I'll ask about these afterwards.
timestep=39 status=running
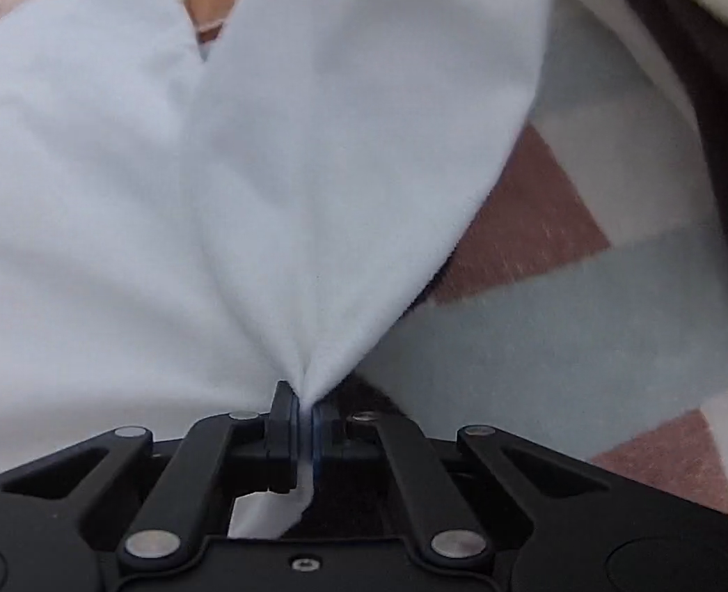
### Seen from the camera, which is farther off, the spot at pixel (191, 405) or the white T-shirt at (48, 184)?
The white T-shirt at (48, 184).

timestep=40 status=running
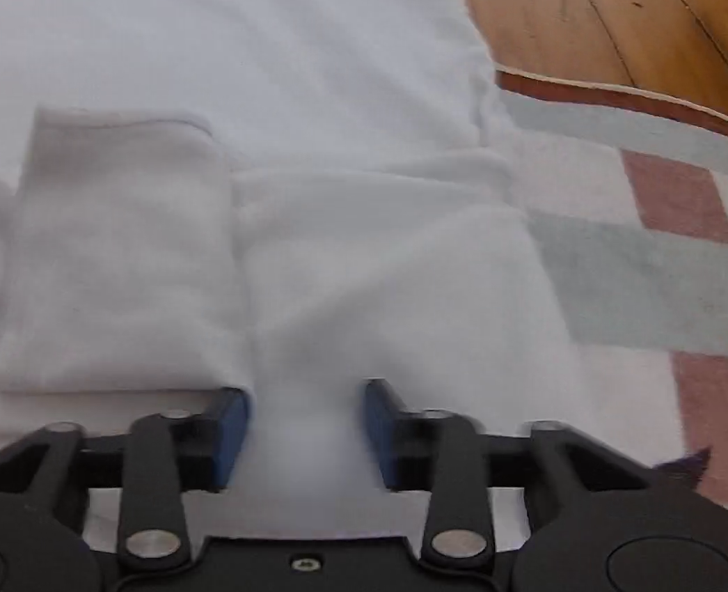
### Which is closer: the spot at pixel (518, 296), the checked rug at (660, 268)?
The spot at pixel (518, 296).

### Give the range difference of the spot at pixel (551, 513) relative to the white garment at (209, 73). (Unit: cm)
-20.0 cm.

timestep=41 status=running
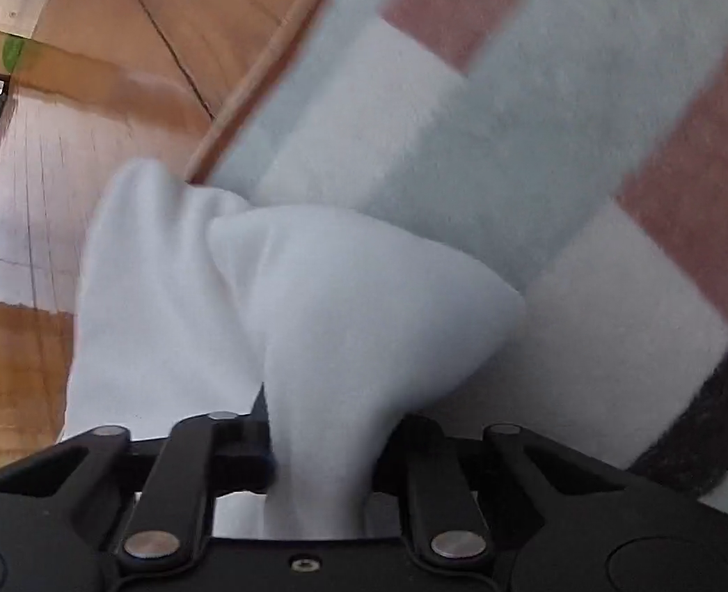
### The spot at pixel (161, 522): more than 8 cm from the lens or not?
No.

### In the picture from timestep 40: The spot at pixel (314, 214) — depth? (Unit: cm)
19.1 cm.

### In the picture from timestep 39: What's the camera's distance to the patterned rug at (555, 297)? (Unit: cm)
16.6 cm.

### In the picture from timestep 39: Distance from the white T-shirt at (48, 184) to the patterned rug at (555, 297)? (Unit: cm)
25.4 cm.

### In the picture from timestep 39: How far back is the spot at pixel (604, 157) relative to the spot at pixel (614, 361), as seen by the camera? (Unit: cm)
3.6 cm.

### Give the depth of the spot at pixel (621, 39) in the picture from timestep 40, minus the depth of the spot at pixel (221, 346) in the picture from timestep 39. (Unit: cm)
17.9 cm.

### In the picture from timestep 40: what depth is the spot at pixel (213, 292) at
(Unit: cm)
15.8 cm.

